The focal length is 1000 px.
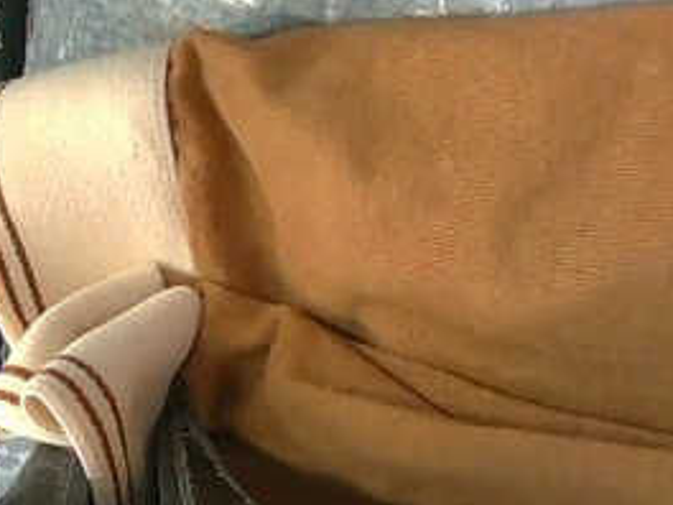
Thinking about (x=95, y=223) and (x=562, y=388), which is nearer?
(x=562, y=388)

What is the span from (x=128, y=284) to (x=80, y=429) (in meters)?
0.026

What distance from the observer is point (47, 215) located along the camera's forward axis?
0.137m

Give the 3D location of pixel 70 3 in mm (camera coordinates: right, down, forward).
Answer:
(-42, -40, 156)

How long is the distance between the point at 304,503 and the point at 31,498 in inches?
1.60

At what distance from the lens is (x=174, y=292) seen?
5.25 inches

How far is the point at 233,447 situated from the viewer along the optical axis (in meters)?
0.136

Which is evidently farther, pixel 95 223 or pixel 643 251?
pixel 95 223

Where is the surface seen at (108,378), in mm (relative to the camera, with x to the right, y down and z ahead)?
(-28, 16, 122)

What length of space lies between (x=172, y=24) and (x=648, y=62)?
68mm

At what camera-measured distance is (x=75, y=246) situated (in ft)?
0.454

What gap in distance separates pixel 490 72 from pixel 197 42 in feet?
0.128

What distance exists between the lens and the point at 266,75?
12.5cm

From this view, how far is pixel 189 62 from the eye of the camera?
0.423ft

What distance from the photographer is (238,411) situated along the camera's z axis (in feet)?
0.443

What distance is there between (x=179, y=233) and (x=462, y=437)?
4.6 centimetres

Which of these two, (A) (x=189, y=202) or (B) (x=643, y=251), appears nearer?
(B) (x=643, y=251)

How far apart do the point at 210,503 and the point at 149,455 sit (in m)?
0.022

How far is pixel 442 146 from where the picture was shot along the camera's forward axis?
0.378 feet

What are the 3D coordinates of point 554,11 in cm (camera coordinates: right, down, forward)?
(2.2, -2.5, 11.3)

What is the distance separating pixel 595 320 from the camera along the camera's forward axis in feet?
0.360
